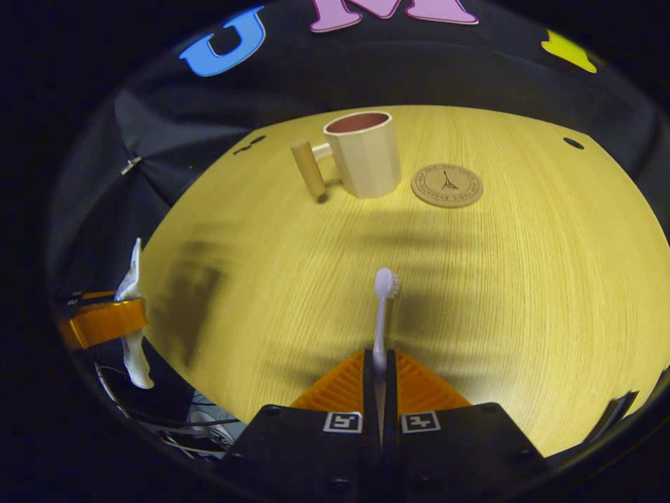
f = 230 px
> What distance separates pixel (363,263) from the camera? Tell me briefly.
Looking through the camera, pixel (363,263) is about 22.1 cm away.
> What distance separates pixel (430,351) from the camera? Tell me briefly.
Looking through the camera, pixel (430,351) is about 14.9 cm away.
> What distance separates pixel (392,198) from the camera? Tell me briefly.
Looking through the camera, pixel (392,198) is about 26.4 cm away.
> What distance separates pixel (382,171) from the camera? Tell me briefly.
Looking through the camera, pixel (382,171) is about 24.7 cm away.
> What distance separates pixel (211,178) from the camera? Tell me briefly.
Looking through the camera, pixel (211,178) is about 52.3 cm away.
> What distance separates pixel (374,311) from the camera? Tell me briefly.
Looking through the camera, pixel (374,311) is about 18.7 cm away.
